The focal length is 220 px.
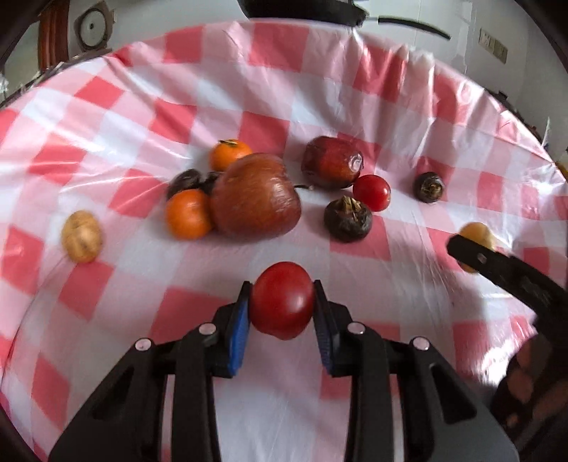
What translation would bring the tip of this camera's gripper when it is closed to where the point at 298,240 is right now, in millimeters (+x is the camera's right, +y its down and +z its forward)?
(12, -29, 48)

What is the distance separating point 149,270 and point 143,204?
0.09 m

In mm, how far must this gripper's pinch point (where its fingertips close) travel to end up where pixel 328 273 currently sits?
45

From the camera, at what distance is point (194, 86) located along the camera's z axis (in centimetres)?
19.3

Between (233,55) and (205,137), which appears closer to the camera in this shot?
(233,55)

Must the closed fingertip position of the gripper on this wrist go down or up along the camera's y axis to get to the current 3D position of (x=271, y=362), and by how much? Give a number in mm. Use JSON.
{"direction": "down", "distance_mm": 42}

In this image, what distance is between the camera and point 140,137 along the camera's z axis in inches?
7.36

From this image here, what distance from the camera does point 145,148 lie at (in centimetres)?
19.3

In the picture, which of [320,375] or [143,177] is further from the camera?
[143,177]

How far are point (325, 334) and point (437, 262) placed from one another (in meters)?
0.16

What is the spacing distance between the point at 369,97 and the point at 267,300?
0.710 feet

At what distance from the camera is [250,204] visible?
13.7 centimetres

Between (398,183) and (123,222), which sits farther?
(398,183)

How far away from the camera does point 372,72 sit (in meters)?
0.16

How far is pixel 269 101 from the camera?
20.3cm

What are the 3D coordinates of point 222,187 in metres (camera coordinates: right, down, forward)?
(-0.042, -0.033, 0.145)

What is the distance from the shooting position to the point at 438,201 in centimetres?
23.7

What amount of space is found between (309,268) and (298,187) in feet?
0.32

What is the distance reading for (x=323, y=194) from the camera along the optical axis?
22.1cm

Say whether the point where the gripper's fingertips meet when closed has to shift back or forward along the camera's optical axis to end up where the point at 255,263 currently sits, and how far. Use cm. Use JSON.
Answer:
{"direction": "forward", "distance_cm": 3.0}

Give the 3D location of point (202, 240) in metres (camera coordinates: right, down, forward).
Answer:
(-0.066, 0.005, 0.171)

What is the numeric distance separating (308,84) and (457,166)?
211mm

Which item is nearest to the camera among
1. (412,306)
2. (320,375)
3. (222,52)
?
(320,375)

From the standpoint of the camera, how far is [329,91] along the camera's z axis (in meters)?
0.19

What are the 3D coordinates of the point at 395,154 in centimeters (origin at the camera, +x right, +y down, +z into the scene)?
(13.5, -9.6, 22.6)

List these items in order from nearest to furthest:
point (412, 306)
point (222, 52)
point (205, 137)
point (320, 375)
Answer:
point (320, 375)
point (412, 306)
point (222, 52)
point (205, 137)

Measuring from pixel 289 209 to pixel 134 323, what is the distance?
0.14 metres
